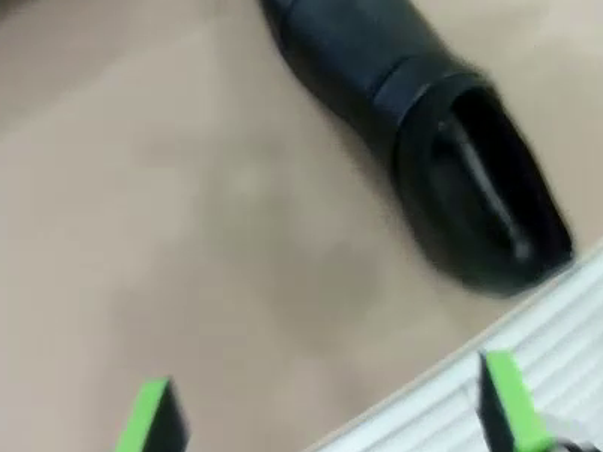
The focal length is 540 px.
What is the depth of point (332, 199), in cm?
34.0
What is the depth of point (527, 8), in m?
0.367
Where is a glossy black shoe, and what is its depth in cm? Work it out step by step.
Pixel: (353, 39)
Endpoints: (356, 129), (455, 57)
Apparent size = √((455 - 356)² + (129 - 57)²) = 122 px
Physical size ≈ 6.5 cm
Distance from the camera = focal length × physical size / apparent size = 540 × 6.5 / 122 = 28.8 cm
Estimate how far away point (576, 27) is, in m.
0.378
